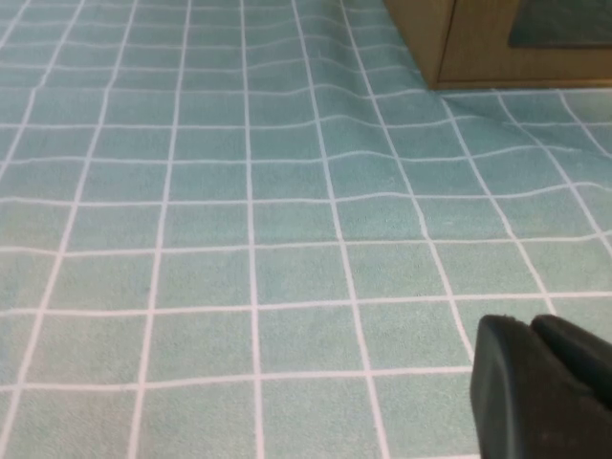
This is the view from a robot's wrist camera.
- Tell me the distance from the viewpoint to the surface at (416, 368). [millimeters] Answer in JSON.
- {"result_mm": 137}
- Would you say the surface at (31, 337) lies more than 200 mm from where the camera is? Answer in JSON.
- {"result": false}
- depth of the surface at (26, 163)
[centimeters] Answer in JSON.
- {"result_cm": 19.1}
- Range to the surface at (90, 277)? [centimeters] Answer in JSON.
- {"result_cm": 15.5}
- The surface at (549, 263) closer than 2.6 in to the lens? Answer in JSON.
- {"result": false}
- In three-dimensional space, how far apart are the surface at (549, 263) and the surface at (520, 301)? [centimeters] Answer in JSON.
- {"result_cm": 1.9}
